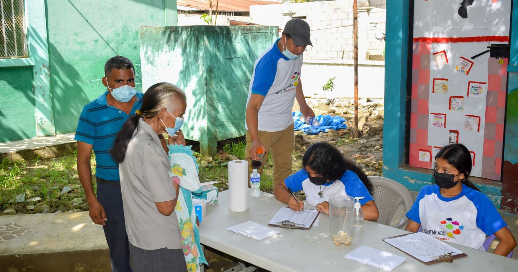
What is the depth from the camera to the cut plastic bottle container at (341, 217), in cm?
237.1
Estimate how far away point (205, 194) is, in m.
3.068
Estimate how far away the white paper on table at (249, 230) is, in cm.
258.4
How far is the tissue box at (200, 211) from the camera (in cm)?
271.7
